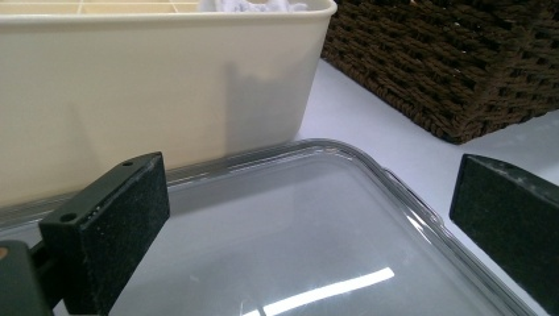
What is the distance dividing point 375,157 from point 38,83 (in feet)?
0.528

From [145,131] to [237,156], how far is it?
0.050m

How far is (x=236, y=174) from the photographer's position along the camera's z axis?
149 mm

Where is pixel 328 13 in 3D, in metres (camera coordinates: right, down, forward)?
(0.022, -0.064, 0.126)

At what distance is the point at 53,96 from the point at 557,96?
32.7cm

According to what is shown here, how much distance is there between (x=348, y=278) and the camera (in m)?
0.113

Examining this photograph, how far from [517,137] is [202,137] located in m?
0.223

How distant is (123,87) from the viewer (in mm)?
106

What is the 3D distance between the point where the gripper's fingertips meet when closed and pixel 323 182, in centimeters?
4.4

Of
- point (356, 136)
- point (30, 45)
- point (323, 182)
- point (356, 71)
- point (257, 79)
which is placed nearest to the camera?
point (30, 45)

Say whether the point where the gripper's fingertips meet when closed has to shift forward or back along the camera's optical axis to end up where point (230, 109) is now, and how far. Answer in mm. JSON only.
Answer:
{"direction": "forward", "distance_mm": 24}

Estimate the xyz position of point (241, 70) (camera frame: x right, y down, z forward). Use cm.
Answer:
(-1.6, -3.8, 12.3)

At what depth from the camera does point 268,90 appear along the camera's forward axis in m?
0.137

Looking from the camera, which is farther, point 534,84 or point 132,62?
point 534,84

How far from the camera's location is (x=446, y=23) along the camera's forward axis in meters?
0.174

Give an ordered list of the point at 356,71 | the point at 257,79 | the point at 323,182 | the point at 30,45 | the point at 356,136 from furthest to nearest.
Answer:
1. the point at 356,71
2. the point at 356,136
3. the point at 323,182
4. the point at 257,79
5. the point at 30,45

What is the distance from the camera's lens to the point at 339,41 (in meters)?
0.256

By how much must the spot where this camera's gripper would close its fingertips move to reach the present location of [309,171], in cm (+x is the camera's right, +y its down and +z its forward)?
(0.6, 0.6, 4.5)

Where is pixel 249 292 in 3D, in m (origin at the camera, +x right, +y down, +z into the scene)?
(-0.011, 0.049, 0.104)

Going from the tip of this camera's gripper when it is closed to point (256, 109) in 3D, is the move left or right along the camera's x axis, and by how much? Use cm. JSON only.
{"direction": "left", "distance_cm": 2.1}

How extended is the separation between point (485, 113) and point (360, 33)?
4.39 inches

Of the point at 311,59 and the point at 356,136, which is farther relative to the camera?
the point at 356,136

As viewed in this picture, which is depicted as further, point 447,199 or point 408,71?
point 408,71

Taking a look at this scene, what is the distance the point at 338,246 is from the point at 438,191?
73 mm

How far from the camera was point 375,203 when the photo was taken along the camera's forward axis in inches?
5.66

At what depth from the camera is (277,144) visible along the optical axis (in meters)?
0.168

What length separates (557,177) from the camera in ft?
0.579
